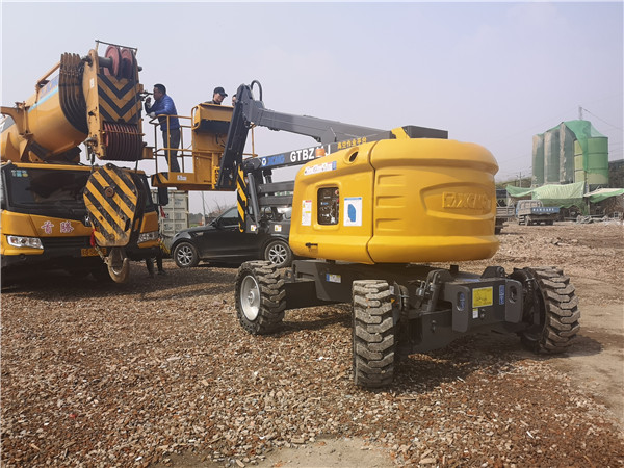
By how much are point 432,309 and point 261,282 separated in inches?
78.7

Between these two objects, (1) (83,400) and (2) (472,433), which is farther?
(1) (83,400)

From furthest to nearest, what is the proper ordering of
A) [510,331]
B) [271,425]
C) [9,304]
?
[9,304] → [510,331] → [271,425]

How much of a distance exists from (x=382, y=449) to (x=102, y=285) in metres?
7.28

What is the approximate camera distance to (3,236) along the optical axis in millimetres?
7008

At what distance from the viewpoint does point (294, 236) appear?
5141mm

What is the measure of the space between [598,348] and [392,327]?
2610 millimetres

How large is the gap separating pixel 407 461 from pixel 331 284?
99.1 inches

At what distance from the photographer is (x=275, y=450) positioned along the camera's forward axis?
278 centimetres

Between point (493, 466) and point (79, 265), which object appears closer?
point (493, 466)

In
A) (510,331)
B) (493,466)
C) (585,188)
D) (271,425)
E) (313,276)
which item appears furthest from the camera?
(585,188)

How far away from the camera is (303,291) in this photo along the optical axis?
5164mm

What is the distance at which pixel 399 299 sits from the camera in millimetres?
3672

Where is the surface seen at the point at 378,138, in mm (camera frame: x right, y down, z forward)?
(715, -1031, 4812)

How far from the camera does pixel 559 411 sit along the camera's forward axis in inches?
125

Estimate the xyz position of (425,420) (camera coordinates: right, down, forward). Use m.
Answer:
(0.79, 1.29, 3.08)

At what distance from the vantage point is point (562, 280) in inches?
169

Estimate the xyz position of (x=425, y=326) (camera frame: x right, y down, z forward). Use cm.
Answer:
(95, 76, 369)

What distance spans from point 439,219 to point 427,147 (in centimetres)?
64

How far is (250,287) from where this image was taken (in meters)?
5.45

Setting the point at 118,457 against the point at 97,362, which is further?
the point at 97,362

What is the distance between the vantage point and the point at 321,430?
299 cm

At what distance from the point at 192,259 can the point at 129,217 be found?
13.8 feet
